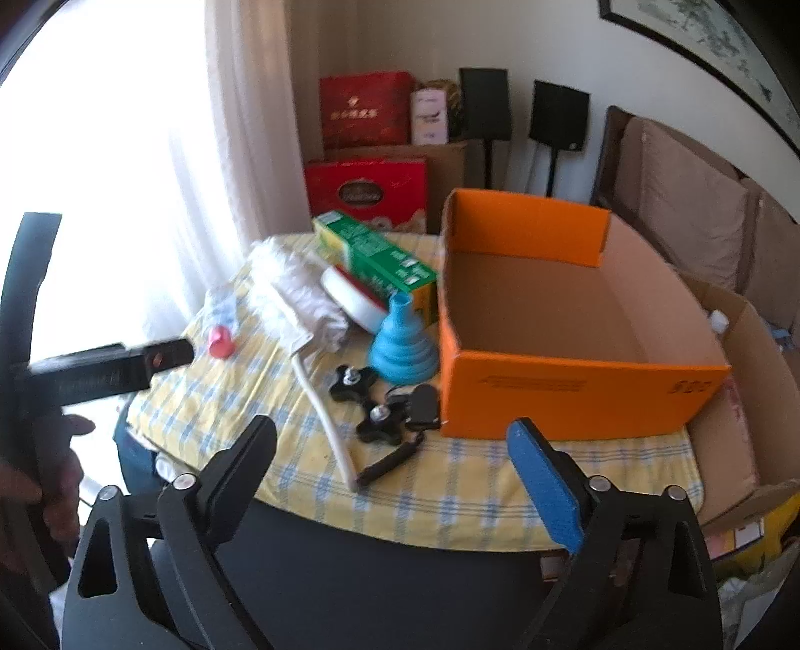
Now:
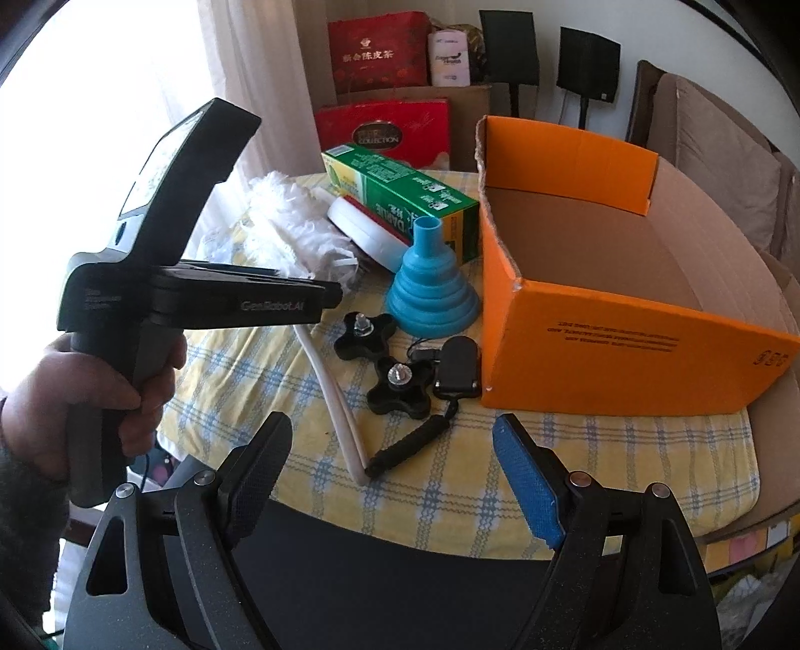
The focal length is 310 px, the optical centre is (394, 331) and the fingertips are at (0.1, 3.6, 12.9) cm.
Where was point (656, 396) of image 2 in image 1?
[586, 425]
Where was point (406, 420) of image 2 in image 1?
[385, 446]
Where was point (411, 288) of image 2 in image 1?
[388, 348]
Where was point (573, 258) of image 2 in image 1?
[526, 314]
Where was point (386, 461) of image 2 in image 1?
[371, 475]
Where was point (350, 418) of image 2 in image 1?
[343, 445]
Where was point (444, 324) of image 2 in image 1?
[414, 374]
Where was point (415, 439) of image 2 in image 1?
[392, 460]
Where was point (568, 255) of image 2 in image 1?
[521, 313]
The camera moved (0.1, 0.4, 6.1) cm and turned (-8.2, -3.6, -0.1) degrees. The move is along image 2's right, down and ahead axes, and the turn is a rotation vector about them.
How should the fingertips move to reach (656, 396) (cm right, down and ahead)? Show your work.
Match in image 1: (586, 425)
Lens distortion: too large to triangulate
Depth ~ 12.7 cm
Right of the camera ~ 15.0 cm
Down from the camera ~ 3.8 cm
From the fingertips = (right, down, depth) - fingertips = (15.0, 3.8, 12.7) - (0.1, 3.6, 12.9) = (14.9, 0.2, -0.2) cm
Between the fingers? no
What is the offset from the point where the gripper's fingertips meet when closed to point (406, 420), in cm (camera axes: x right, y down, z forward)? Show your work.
Match in image 1: (385, 446)
Lens distortion: too large to triangulate
Depth ~ 17.1 cm
Right of the camera ~ 0.7 cm
Down from the camera ~ 5.1 cm
From the fingertips = (right, down, depth) - fingertips = (0.7, 5.1, 17.1) - (0.1, 3.6, 12.9) = (0.6, 1.5, 4.2) cm
Between the fingers? no
